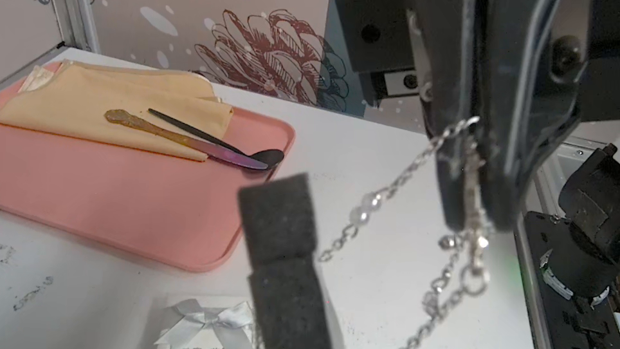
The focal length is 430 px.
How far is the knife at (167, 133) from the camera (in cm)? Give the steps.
Real size ~ 23.6 cm
Edge pixels: (105, 112), (268, 169)
Apparent size = sqrt((268 - 105)**2 + (169 - 112)**2) = 173 px
Distance from the camera = focal length * real size / apparent size = 430 * 23.6 / 173 = 58.7 cm
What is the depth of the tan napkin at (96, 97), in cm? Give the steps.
Real size ~ 28.0 cm
Edge pixels: (23, 84), (228, 123)
Apparent size = sqrt((228 - 23)**2 + (123 - 84)**2) = 209 px
Distance from the camera = focal length * real size / apparent size = 430 * 28.0 / 209 = 57.6 cm
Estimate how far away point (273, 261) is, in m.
0.078
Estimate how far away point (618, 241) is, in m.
0.394
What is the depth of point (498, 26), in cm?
8.7
